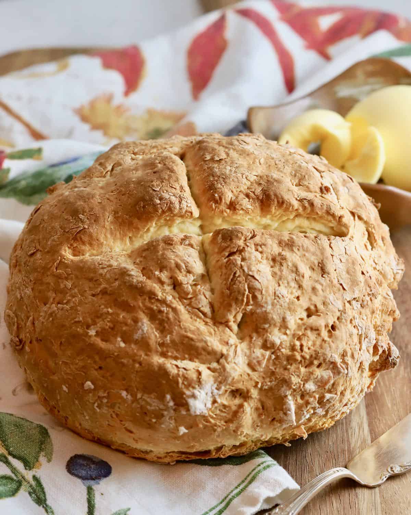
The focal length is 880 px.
> How long do you think the curl of butter at (339,142) is?
~6.6 cm
> Is the golden brown crust at (202,298)'s width under 30 cm? Return a boolean.
True
> Does the curl of butter at (339,142) have a width larger than 2 cm? Return a boolean.
True
> Which of the curl of butter at (339,142) and the golden brown crust at (202,298) is at the greater distance from the camera?
The curl of butter
> Can you estimate how far the curl of butter at (339,142) is from the golden brown crust at (202,298)?
~19.0 cm
